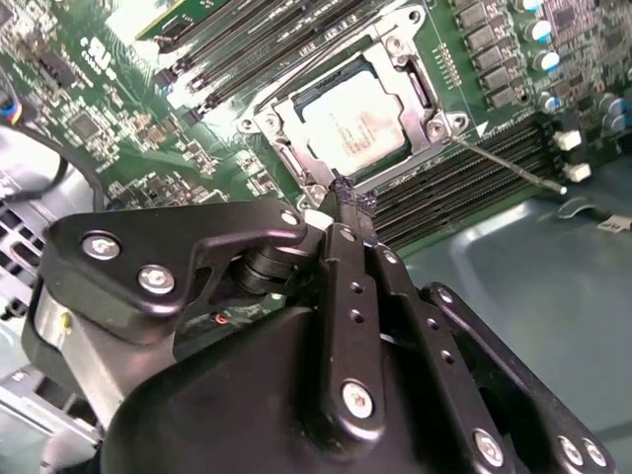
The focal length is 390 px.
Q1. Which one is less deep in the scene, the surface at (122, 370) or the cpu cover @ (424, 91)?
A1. surface at (122, 370)

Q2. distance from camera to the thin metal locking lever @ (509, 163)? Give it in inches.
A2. 8.2

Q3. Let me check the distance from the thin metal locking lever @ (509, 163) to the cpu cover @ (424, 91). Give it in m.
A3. 0.062

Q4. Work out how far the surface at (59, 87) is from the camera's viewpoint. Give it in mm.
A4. 194

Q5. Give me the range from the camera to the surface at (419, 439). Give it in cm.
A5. 7.0

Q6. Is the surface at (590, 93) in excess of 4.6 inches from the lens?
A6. yes

